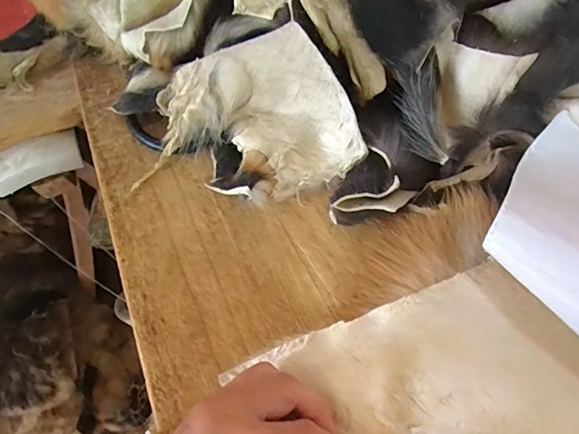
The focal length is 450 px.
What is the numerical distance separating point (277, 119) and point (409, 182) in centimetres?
11.5

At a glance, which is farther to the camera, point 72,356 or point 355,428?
point 72,356

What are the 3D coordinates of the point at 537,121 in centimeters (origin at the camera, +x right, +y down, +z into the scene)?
(17.8, -6.9, 31.9)

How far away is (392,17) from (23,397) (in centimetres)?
114.4

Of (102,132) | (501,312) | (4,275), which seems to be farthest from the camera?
(4,275)

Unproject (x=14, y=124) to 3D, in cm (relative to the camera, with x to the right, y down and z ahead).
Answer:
(-28.3, -9.5, 46.0)

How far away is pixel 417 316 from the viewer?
27.8 centimetres

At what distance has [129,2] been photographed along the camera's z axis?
38.5 cm

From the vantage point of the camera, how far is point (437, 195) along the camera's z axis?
329mm

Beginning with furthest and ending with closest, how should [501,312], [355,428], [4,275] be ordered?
[4,275], [501,312], [355,428]

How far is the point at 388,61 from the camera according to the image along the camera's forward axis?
34.9 cm

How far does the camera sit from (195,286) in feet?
1.040

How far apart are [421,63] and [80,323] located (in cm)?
112.1

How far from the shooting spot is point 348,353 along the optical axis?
280 millimetres

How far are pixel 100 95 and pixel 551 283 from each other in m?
0.397

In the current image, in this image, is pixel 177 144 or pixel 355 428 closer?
pixel 355 428

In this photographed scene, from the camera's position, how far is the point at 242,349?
0.958 feet

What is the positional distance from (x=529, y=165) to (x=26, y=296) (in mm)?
1148

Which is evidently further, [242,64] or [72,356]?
[72,356]

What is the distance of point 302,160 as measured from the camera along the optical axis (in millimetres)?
352

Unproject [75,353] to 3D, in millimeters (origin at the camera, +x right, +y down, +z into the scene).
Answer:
(-548, 350, 1144)

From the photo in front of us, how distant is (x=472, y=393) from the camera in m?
0.265

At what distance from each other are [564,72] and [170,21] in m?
0.295
